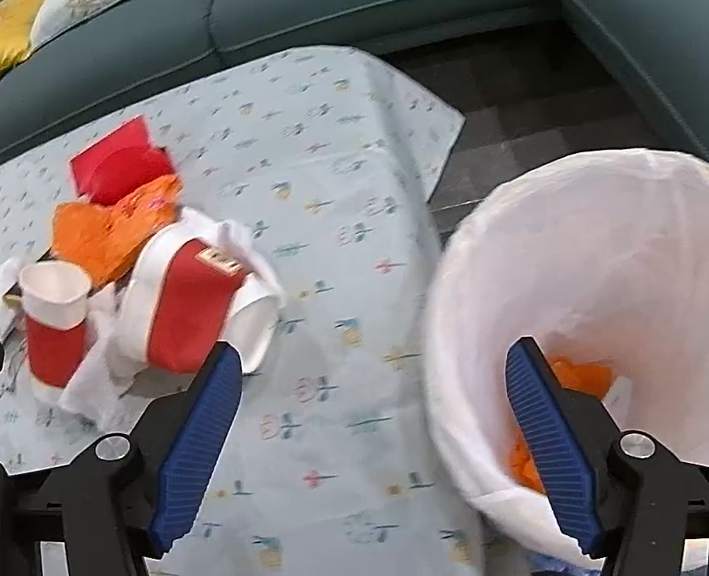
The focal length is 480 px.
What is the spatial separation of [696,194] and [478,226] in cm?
15.6

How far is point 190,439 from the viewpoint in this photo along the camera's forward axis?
89 millimetres

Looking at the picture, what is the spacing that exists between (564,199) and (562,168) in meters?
0.023

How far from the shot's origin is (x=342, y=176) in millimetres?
355

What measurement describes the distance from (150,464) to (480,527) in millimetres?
189

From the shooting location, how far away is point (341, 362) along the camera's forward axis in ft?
0.901

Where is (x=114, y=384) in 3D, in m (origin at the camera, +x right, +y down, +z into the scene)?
(-0.152, 0.064, 0.279)

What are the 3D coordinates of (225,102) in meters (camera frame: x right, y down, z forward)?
(-0.133, -0.186, 0.459)

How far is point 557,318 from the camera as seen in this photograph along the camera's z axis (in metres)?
0.399

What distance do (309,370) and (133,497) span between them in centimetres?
20.5

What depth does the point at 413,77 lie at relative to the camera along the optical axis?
1.098 m

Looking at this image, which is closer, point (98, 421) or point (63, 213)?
point (98, 421)

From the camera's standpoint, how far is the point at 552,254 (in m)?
0.326

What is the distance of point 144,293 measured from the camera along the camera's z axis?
274mm

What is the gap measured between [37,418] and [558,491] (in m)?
0.364

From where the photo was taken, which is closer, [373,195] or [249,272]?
[249,272]

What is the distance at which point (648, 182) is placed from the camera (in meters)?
0.270

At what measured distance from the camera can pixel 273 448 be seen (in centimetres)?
25.7

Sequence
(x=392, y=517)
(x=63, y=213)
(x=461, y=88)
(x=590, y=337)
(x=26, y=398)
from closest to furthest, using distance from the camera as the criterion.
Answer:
(x=392, y=517) → (x=26, y=398) → (x=63, y=213) → (x=590, y=337) → (x=461, y=88)

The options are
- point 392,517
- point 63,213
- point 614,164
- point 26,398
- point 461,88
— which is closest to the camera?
point 392,517

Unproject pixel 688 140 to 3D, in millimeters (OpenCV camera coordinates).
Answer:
(406, -168, 469)

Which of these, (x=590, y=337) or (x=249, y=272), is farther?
(x=590, y=337)

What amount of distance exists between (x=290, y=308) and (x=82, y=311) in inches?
5.20
